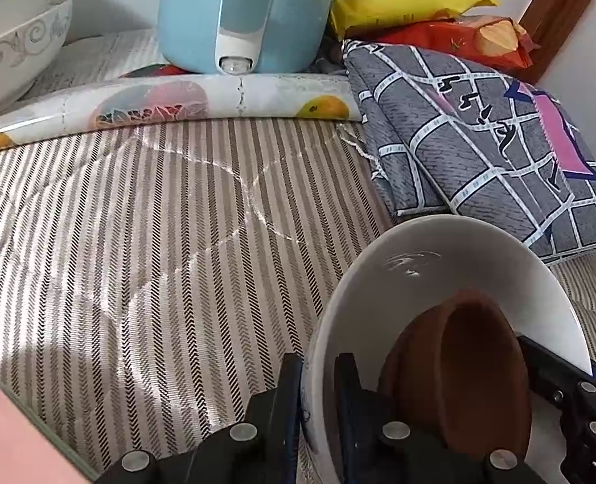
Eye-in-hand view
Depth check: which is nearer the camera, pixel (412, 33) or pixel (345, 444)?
pixel (345, 444)
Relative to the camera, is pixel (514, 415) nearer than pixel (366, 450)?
no
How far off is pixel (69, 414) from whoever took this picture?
about 0.117 metres
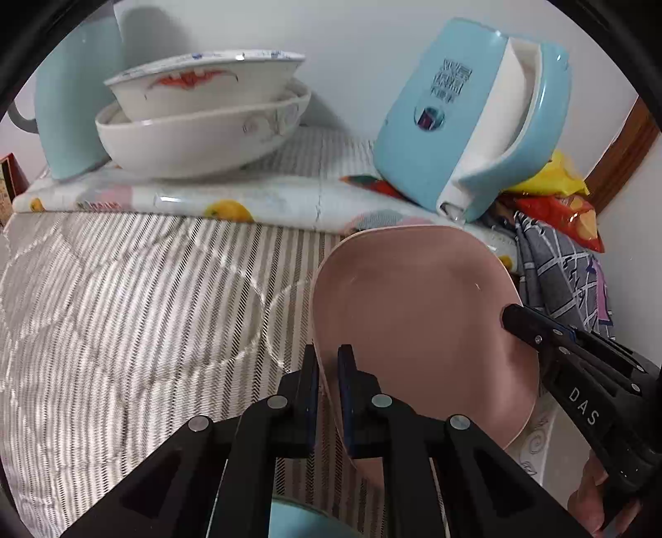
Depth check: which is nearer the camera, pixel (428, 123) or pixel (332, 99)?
pixel (428, 123)
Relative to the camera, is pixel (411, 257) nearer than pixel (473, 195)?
yes
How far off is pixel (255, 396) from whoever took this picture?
about 0.126 metres
